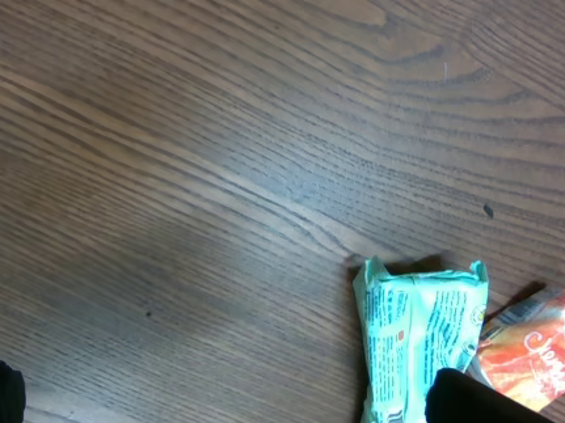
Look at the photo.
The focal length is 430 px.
> In the wrist cam, what up/down offset separates the end effector's pointing axis from the barcode seen at [396, 418]? Use inches. Leave out the unit. Use signs: + is up.
-5.3
> how far is the hand from the orange packet seen at [544, 347] at the finger tips
Use inches. Leave out the unit.
9.7
> 2.9 in forward along the gripper axis — would that still leave it short of the teal packet seen at [420, 308]?
Yes.
> Would the gripper still be short of the barcode seen at [396, 418] after advancing 10 in in the direction it points?
No.
> In this picture, the barcode seen at [396, 418] is left of the gripper or right?
right
